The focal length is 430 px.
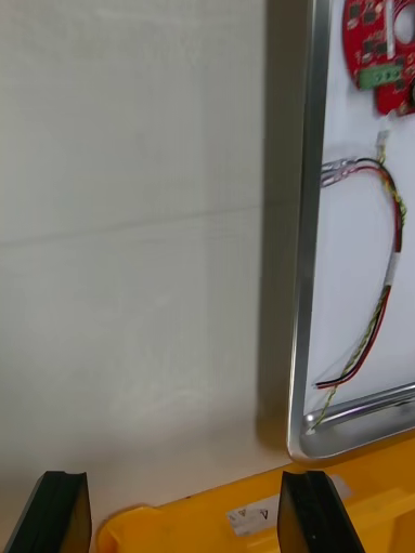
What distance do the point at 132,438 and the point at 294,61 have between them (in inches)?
9.48

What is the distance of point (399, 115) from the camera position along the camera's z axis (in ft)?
0.832

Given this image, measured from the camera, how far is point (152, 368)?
25.9 cm

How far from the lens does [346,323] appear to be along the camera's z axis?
0.307 m

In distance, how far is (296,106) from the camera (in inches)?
9.14

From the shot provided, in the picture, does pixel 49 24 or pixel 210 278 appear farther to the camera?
pixel 210 278

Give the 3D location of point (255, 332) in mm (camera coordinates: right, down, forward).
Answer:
(31, 36, 279)

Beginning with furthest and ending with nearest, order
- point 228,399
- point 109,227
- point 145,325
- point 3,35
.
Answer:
point 228,399, point 145,325, point 109,227, point 3,35

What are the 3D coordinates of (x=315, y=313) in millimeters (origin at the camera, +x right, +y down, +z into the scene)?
(73, 25, 293)

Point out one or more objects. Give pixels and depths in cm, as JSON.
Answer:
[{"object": "circuit board", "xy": [396, 23], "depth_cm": 22.4}]

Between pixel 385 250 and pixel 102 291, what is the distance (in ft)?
0.627

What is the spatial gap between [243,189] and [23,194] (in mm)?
115

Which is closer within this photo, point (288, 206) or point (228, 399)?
point (288, 206)

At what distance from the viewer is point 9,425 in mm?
238

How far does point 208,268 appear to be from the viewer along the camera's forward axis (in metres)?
0.250

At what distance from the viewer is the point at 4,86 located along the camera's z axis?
0.178m

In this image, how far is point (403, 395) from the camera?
349 millimetres

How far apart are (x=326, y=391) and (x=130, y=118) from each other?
9.40 inches
